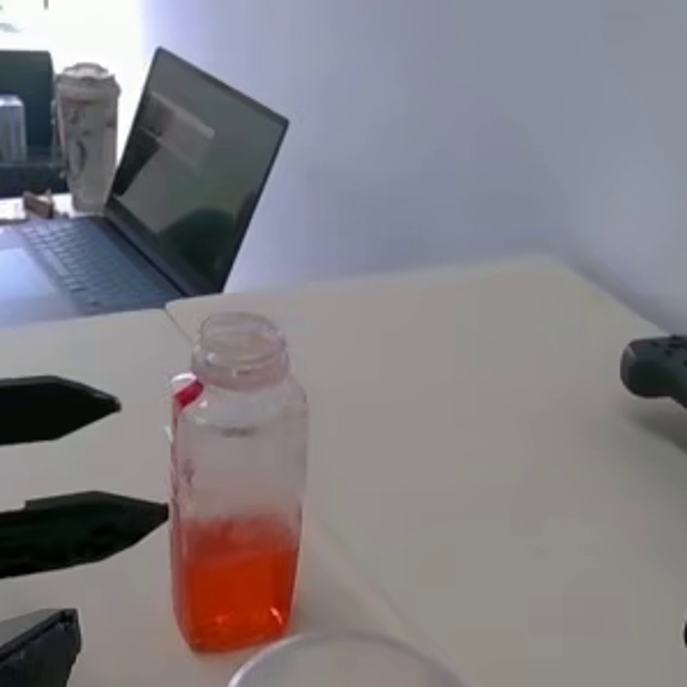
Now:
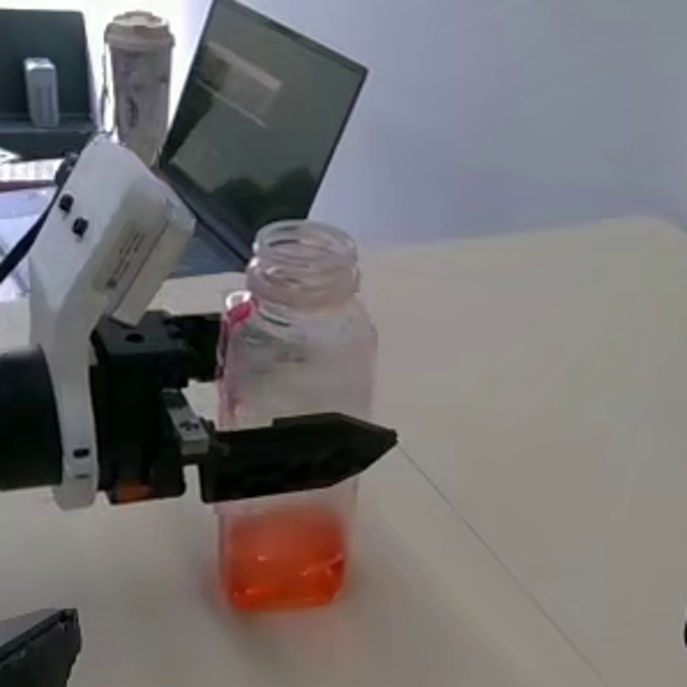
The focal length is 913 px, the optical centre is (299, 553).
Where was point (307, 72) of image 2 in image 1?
[236, 122]
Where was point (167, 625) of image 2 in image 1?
hidden
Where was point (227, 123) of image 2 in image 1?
[168, 167]
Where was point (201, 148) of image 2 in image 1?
[147, 190]
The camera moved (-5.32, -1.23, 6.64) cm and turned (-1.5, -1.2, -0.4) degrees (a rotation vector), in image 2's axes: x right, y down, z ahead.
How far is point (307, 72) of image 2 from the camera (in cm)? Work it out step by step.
In image 1: (236, 122)
Lens distortion: small
Without the rotation = (236, 122) rotated by (1.5, 1.2, 0.4) degrees = (258, 93)
Parallax in x = 258 - 307 = -49 px
Pixels from centre = 258 - 299 = -41 px
Depth = (focal length * move right - pixels from centre * move ahead) / parallax = (913 * (-5.32) - (-41) * 6.64) / (-49) = (-4857.16 - (-272.24)) / (-49) = -4584.92 / (-49) = 93.6 cm
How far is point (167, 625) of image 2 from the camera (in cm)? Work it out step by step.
In image 1: hidden, so can't triangulate
Estimated depth ≈ 37.8 cm
